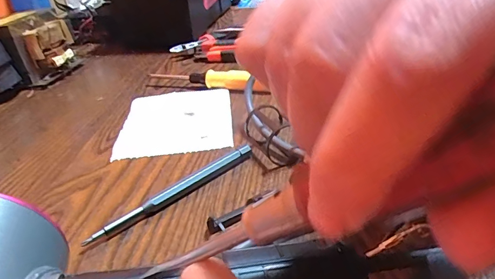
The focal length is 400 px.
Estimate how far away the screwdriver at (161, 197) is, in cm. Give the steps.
Opposite edges: (85, 245), (250, 146)
Real size across the view ~ 13.5 cm
Size in pixels = sqrt((250 - 85)**2 + (245 - 146)**2) = 192 px
Distance = focal length * real size / size in pixels = 400 * 13.5 / 192 = 28.1 cm
